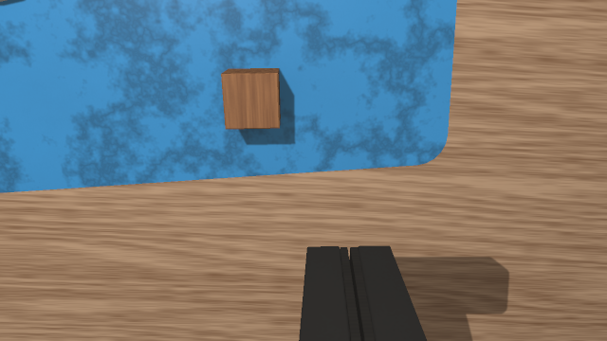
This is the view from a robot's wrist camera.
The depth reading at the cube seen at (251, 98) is 7.5in.
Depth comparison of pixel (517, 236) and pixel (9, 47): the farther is pixel (517, 236).
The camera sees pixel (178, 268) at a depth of 9.9in.
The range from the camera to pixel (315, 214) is 9.6in.
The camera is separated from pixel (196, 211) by 9.4in.
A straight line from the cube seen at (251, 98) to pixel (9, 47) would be 5.1in long.
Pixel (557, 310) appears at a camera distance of 10.8in.
